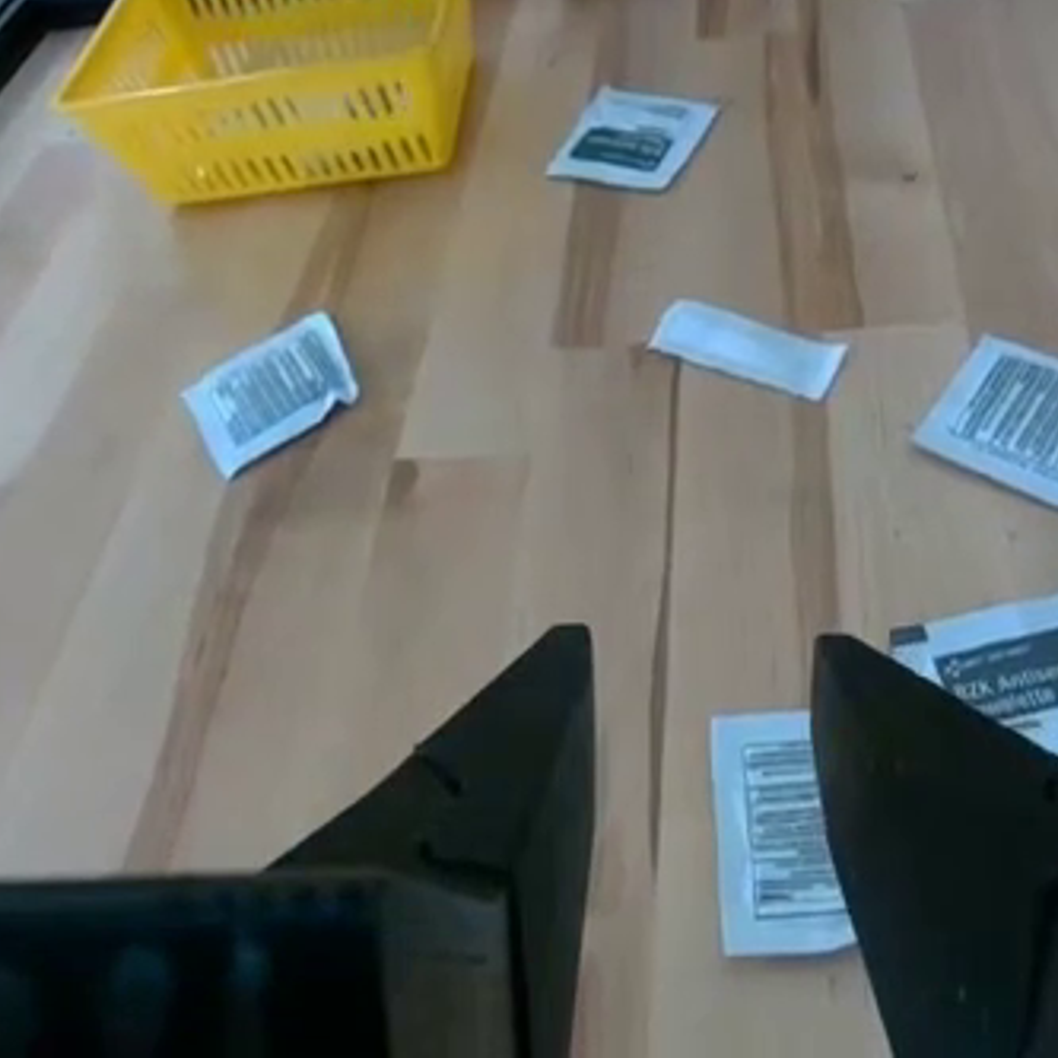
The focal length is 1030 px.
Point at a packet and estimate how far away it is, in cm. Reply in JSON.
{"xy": [786, 840], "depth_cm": 22.5}
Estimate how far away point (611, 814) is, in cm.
23.7
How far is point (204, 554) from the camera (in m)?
0.31
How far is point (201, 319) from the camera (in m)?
0.38
